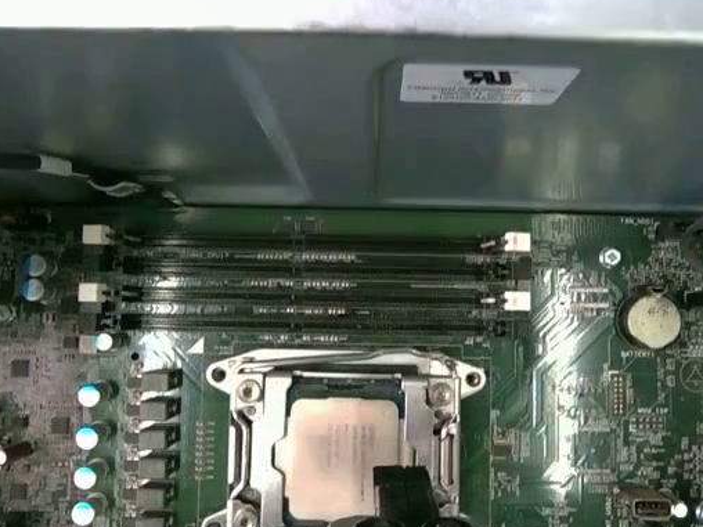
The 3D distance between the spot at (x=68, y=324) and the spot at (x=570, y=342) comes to nineteen centimetres.
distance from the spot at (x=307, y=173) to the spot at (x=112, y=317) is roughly nine centimetres
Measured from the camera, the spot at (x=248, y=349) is twenty-one centimetres away.
